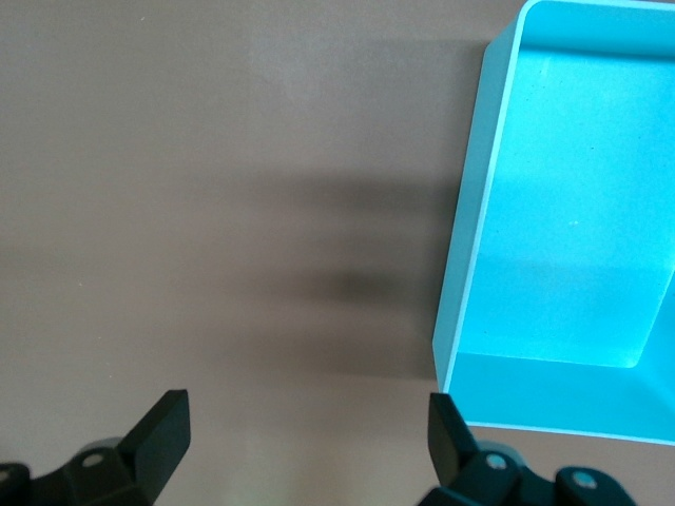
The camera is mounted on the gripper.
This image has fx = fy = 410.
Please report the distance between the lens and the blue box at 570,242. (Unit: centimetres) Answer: 39.3
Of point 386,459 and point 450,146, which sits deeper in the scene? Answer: point 386,459
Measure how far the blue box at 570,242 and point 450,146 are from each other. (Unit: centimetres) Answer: 15.2
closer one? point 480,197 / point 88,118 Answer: point 480,197
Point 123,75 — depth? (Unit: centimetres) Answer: 36.1
